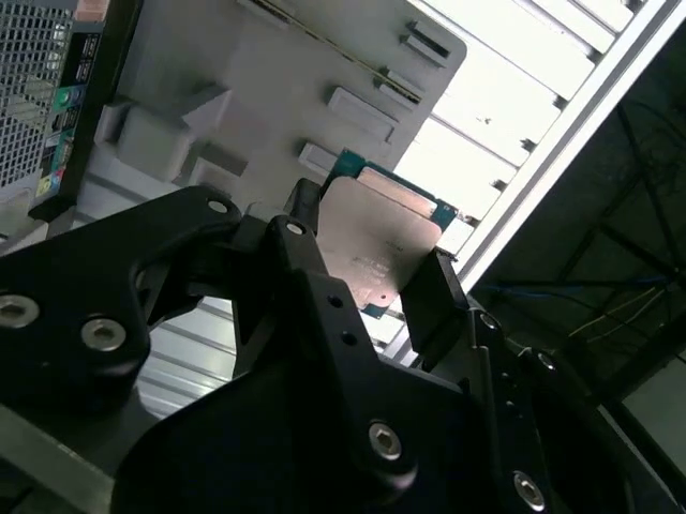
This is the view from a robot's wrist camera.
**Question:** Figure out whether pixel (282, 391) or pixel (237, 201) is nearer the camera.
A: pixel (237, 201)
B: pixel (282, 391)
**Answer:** B

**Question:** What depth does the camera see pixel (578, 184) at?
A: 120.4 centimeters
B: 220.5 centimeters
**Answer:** A

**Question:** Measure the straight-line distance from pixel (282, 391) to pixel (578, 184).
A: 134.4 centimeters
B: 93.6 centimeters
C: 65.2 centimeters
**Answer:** A

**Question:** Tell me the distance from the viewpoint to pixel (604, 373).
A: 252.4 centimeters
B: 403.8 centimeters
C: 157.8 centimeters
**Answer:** C

